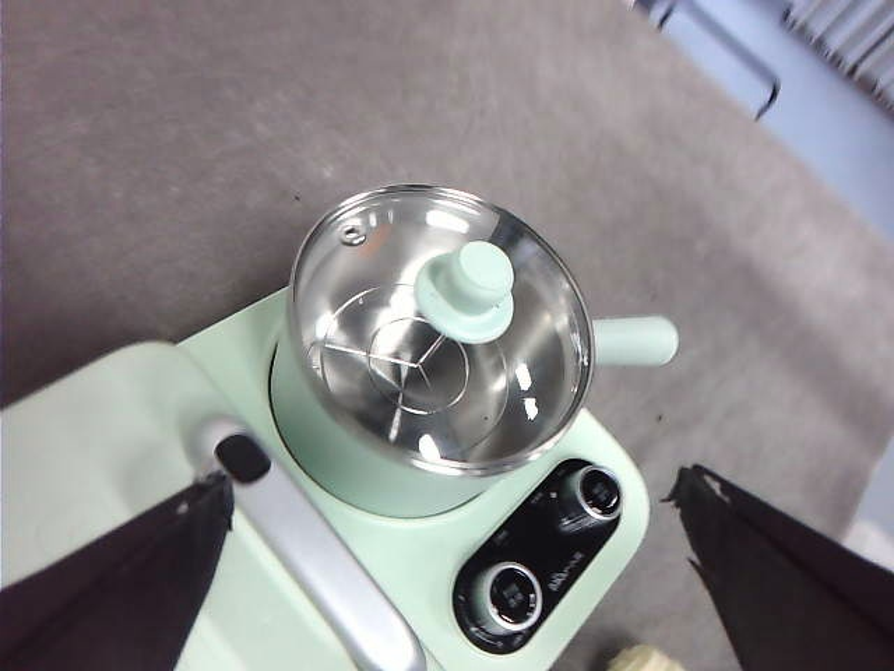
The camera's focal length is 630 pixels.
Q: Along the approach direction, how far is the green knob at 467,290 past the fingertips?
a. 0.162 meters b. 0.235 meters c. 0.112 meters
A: a
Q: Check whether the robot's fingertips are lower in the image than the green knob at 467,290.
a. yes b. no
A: a
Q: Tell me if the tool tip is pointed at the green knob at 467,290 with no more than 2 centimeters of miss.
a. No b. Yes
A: b
